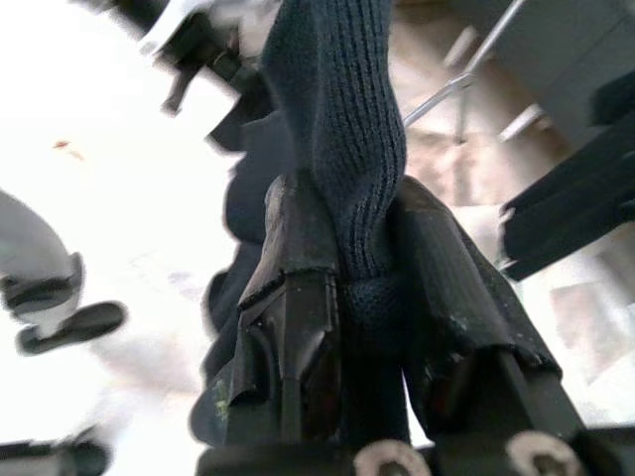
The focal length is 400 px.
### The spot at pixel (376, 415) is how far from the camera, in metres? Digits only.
0.070

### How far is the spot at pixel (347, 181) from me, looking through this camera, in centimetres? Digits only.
6.7

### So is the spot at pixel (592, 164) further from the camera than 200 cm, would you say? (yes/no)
No.

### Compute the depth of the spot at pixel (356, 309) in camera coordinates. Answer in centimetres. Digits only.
6.5

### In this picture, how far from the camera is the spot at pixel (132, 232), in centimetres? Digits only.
88.6

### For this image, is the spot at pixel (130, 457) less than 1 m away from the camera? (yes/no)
Yes.

